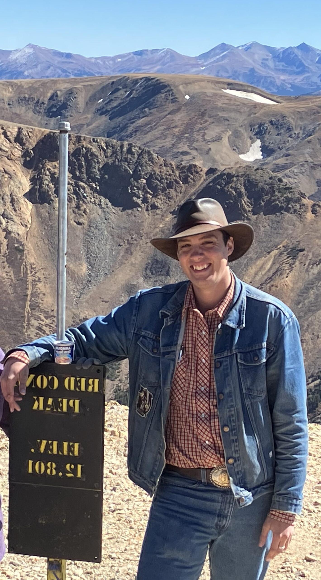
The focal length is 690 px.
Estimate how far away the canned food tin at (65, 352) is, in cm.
304.7
